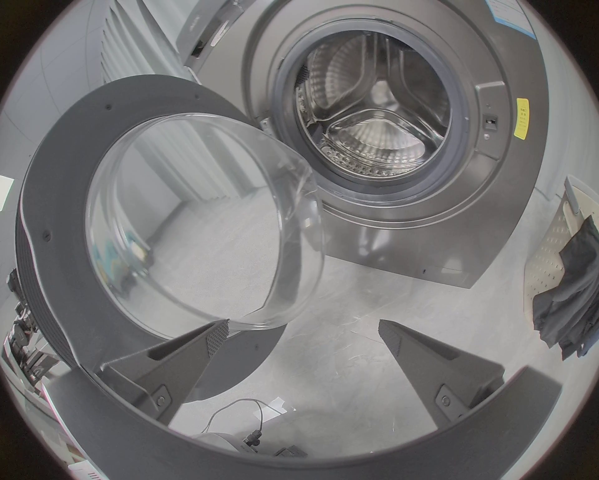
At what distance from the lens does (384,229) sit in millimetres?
350

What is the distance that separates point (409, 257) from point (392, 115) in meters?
0.40

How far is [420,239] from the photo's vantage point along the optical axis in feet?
1.01

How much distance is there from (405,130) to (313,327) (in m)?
0.68

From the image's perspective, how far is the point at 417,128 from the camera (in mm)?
341

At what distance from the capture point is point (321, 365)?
0.41 m

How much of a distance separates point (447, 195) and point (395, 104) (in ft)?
1.06

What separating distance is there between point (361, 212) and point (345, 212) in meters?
0.04

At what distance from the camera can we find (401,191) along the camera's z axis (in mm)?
261

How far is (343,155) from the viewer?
508mm

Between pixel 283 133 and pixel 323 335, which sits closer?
pixel 283 133

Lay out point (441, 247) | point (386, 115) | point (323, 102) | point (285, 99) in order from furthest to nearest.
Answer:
point (323, 102)
point (386, 115)
point (441, 247)
point (285, 99)

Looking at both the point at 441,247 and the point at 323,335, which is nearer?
the point at 441,247

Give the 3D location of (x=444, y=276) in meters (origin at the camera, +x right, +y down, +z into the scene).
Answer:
(0.386, 0.097, 0.341)

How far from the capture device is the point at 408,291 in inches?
17.09

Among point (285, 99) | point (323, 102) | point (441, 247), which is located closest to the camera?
point (285, 99)

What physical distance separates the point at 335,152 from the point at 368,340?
1.977 ft

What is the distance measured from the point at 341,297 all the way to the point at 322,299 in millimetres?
68

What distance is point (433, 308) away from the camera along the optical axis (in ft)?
1.21

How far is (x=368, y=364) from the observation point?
358mm

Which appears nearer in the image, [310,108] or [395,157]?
[395,157]

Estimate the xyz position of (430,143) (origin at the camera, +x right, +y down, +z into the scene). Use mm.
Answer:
(372, -273, 345)

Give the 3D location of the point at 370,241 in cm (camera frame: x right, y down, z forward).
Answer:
(18.5, 0.4, 41.2)
